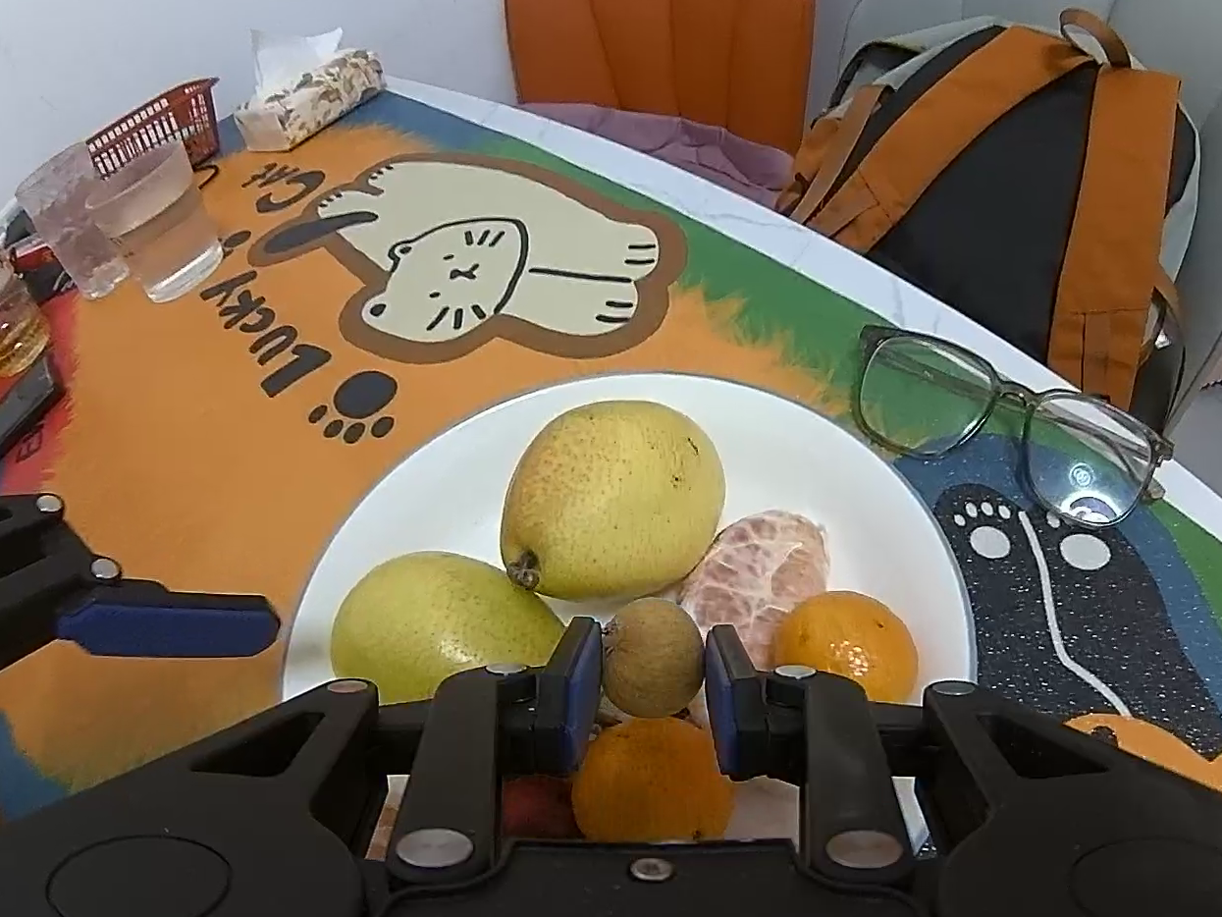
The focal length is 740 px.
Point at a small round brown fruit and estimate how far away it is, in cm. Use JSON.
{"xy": [656, 659], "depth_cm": 13.9}
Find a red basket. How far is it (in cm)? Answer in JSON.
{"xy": [155, 124], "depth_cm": 64.4}
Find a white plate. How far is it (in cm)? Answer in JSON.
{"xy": [906, 521], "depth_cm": 21.3}
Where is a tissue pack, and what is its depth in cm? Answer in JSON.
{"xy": [307, 94], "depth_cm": 58.9}
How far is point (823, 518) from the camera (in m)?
0.233
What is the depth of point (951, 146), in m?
0.498
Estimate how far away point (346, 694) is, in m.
0.085
